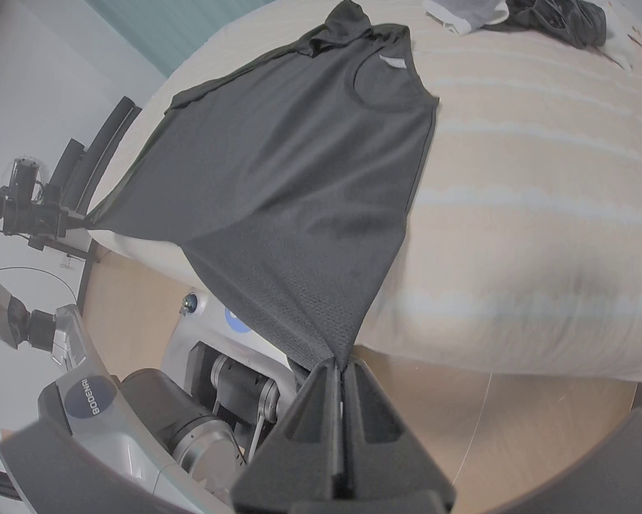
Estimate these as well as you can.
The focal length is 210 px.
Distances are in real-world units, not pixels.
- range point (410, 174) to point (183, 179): 31.2 cm
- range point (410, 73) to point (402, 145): 12.1 cm
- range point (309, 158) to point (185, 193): 20.0 cm
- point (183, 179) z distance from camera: 28.1 cm
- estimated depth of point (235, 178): 22.4 cm
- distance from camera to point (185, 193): 26.5 cm
